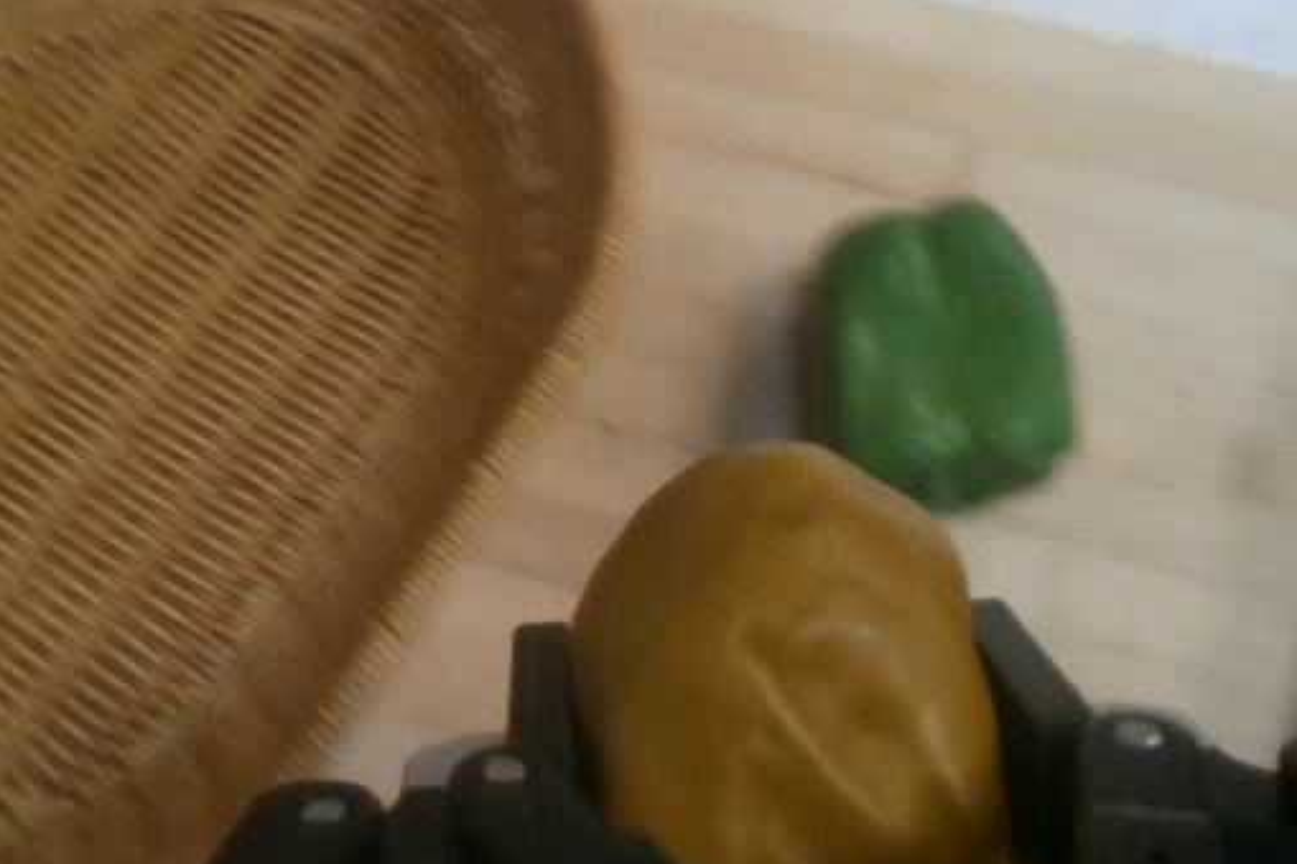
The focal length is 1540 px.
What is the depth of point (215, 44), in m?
0.473
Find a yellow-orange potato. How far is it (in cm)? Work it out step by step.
Position in the image: (801, 679)
Edges: (584, 726), (983, 670)
Span in pixels = √((983 − 584)² + (726 − 670)²) = 403 px
Real span ≈ 4.1 cm
Distance from the camera = focal length × real span / span in pixels = 1540 × 4.1 / 403 = 15.7 cm
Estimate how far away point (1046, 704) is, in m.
0.153
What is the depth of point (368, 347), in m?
0.445
